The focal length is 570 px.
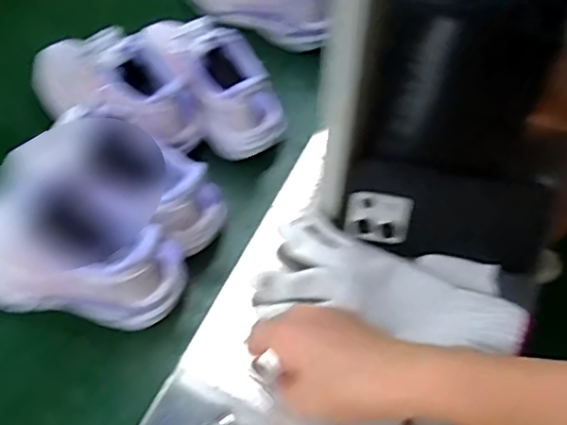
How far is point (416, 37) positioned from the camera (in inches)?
16.74

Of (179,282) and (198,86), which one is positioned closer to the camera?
(179,282)

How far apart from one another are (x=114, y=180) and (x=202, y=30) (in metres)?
0.180

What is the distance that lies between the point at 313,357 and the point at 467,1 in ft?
0.873

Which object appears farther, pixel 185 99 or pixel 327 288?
pixel 185 99

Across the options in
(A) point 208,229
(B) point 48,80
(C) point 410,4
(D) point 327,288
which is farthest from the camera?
(B) point 48,80

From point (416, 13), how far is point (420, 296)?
0.701ft

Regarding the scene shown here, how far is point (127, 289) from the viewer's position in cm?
45.5

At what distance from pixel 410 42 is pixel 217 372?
0.953 feet

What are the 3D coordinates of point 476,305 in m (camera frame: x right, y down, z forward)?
(0.149, 0.072, 0.439)

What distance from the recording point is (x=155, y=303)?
47.0 cm

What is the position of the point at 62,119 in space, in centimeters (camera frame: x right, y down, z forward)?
(-17.7, -7.5, 45.8)

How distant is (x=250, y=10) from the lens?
68.8 cm

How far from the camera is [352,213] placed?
1.603ft

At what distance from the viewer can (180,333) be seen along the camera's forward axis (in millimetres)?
511

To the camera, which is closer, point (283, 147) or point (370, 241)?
point (370, 241)

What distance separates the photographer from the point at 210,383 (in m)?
0.436

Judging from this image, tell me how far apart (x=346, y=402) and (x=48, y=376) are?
0.874 ft

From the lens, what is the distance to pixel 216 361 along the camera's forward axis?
447mm

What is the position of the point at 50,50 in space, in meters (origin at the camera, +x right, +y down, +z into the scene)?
(-0.248, -0.173, 0.609)

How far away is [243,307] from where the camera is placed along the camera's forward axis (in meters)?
0.483

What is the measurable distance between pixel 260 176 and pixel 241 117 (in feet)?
0.254

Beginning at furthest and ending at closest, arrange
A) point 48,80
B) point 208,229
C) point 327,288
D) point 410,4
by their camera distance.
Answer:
point 48,80 → point 208,229 → point 327,288 → point 410,4
